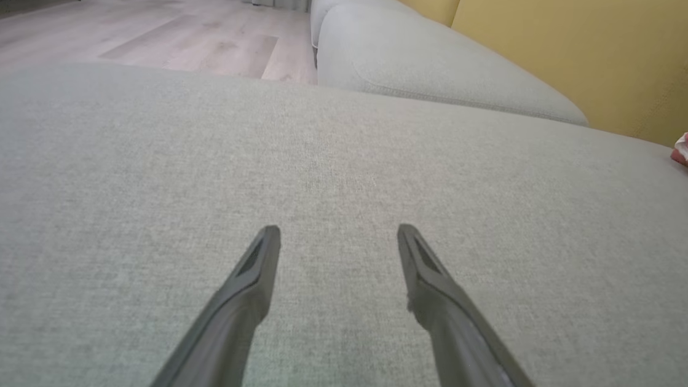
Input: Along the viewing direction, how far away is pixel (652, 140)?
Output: Somewhere near 63.6 cm.
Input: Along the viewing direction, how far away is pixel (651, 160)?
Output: Somewhere near 36.6 cm.
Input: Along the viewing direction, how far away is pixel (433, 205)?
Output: Somewhere near 20.1 cm.
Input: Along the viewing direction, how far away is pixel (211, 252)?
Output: Somewhere near 14.5 cm.
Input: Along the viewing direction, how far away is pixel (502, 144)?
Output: Somewhere near 29.9 cm.
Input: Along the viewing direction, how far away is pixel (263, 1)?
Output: Somewhere near 325.9 cm.
